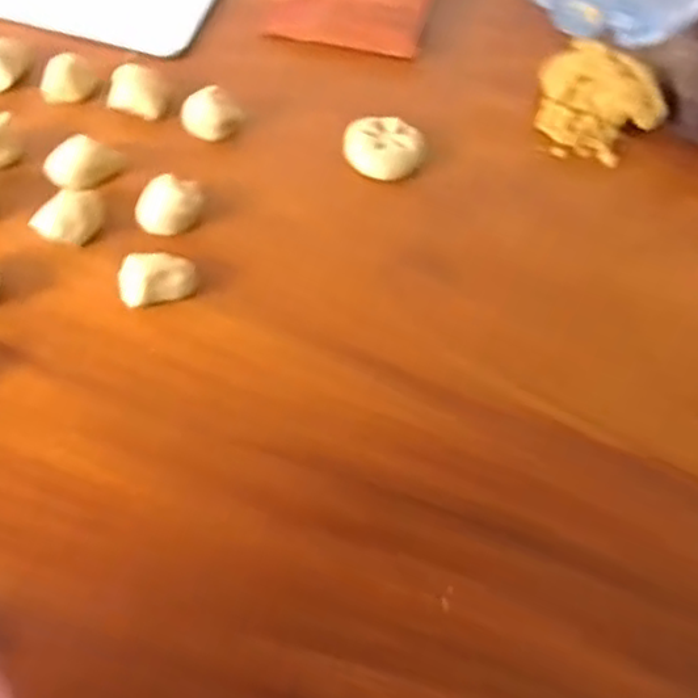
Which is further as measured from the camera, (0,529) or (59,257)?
(59,257)

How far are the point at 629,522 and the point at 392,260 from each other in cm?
23.3

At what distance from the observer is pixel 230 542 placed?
0.463m

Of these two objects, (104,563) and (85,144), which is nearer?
(104,563)

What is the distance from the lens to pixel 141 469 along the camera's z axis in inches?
18.82

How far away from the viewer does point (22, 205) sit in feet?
1.886

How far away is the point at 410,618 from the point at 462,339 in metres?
0.204

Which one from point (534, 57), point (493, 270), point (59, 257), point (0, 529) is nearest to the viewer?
point (0, 529)

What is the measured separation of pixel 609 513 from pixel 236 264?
11.24 inches

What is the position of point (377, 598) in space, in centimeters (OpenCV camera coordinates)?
(1.5, 13.6, 45.0)

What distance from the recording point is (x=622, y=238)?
2.047 feet

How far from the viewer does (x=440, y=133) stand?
662 mm

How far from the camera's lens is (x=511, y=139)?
26.23 inches

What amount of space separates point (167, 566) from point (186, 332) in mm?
154

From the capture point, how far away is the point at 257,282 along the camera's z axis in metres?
0.570

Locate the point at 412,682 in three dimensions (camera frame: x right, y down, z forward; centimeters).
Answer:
(3.2, 17.0, 42.3)

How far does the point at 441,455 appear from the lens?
50.6 centimetres

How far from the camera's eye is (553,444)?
0.526m

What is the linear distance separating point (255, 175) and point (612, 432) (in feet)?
1.008

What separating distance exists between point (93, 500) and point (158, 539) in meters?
0.044

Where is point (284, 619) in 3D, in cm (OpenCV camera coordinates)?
(-3.5, 14.6, 44.0)

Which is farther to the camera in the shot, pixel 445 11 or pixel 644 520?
pixel 445 11

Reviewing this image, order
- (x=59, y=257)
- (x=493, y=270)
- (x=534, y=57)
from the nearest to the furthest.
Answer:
(x=59, y=257), (x=493, y=270), (x=534, y=57)
